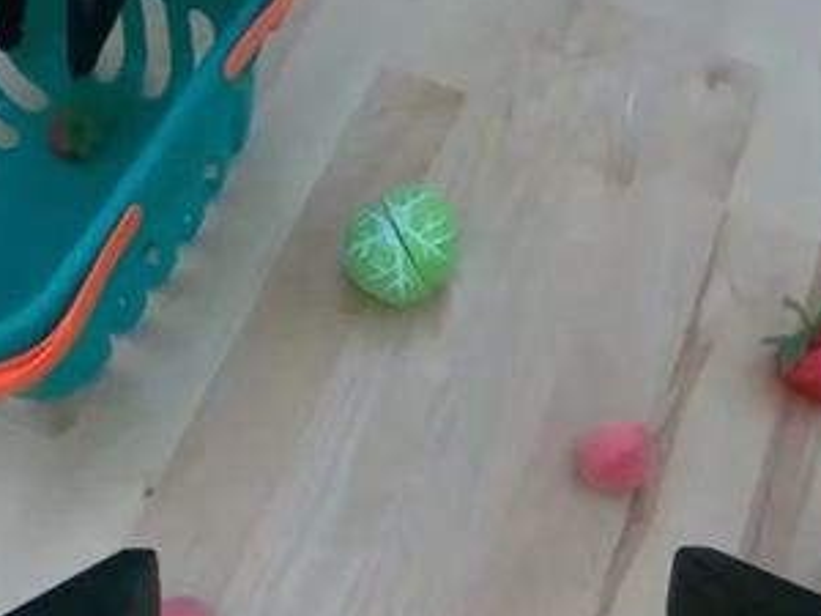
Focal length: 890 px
Operator: would the green ball be more than 100mm across
A. No
B. Yes
Robot: A. No
